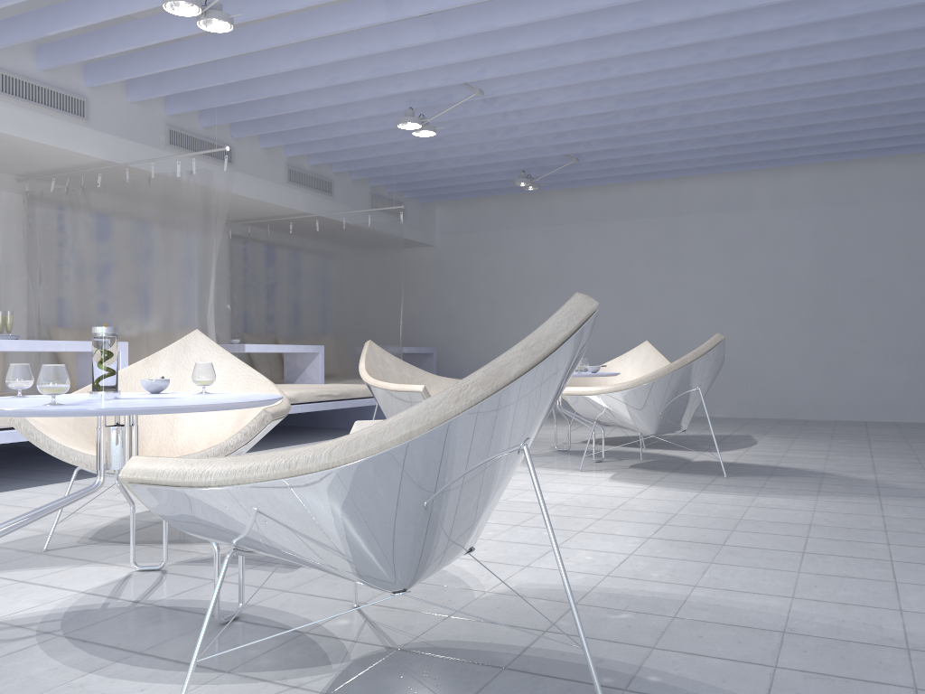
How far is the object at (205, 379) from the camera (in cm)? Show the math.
Edge pixels: (203, 362), (203, 393)
Actual size ≈ 9.2 cm
Size in the image = 393 - 362 = 31 px
Focal length ≈ 800 px
Depth = focal length * actual size / size in the image = 800 * 9.2 / 31 = 237.4 cm
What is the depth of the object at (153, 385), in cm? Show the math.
Edge pixels: (140, 383), (169, 382)
Actual size ≈ 8.6 cm
Size in the image = sqrt((169 - 140)^2 + (383 - 382)^2) = 29 px
Depth = focal length * actual size / size in the image = 800 * 8.6 / 29 = 237.2 cm
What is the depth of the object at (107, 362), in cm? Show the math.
Edge pixels: (105, 326), (105, 391)
Actual size ≈ 16.9 cm
Size in the image = 391 - 326 = 65 px
Depth = focal length * actual size / size in the image = 800 * 16.9 / 65 = 208.0 cm
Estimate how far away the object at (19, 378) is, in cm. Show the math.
Edge pixels: (19, 363), (19, 396)
Actual size ≈ 9.1 cm
Size in the image = 396 - 363 = 33 px
Depth = focal length * actual size / size in the image = 800 * 9.1 / 33 = 220.6 cm
